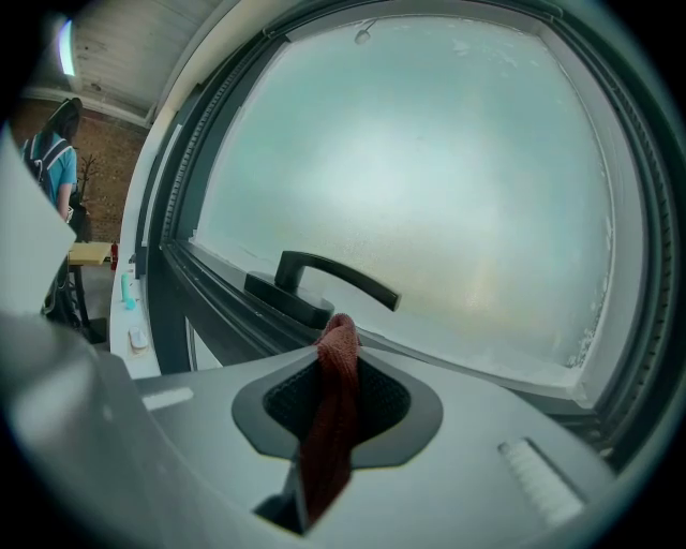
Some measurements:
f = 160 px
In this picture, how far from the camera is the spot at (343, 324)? 10.2 centimetres.
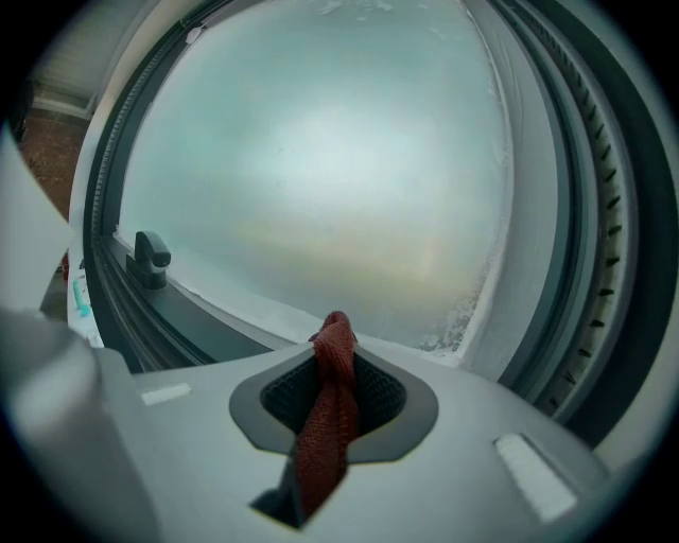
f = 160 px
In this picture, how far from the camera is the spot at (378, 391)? 6.6 centimetres.
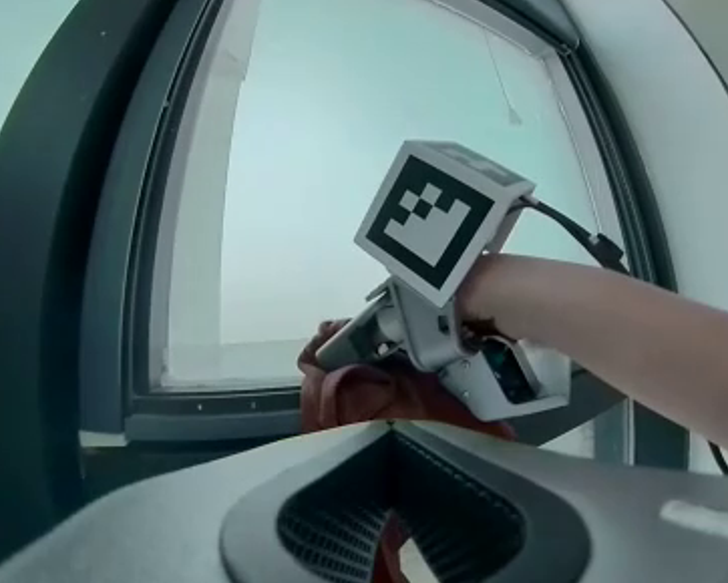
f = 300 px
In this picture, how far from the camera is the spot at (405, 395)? 20.8 centimetres.
